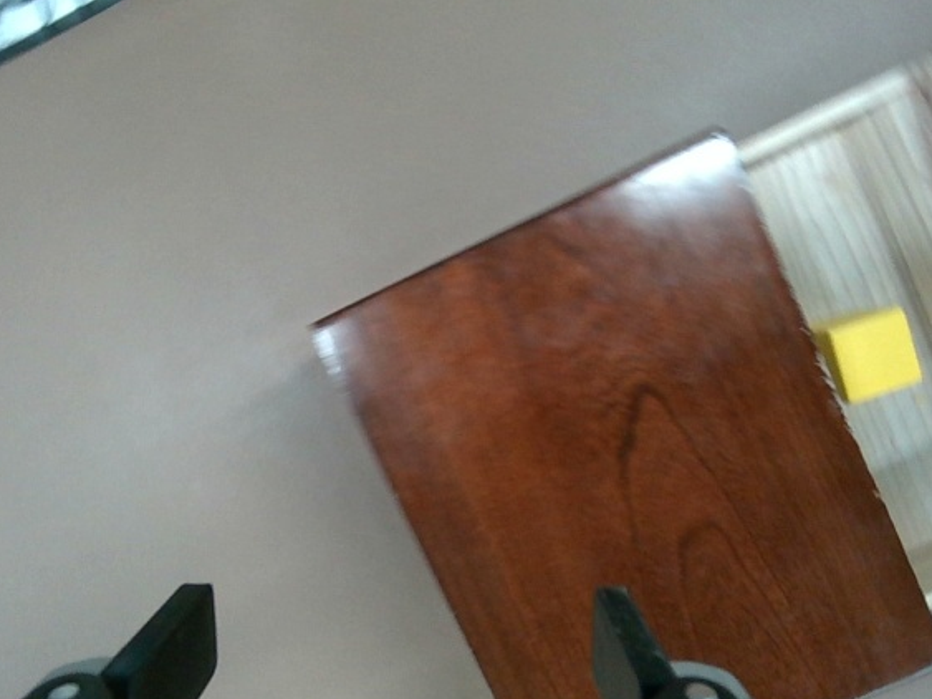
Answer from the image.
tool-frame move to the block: 30.9 cm right / 5.3 cm up / 28.5 cm forward
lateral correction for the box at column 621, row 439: right
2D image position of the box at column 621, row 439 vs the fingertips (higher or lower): higher
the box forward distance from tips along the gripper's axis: 21.0 cm
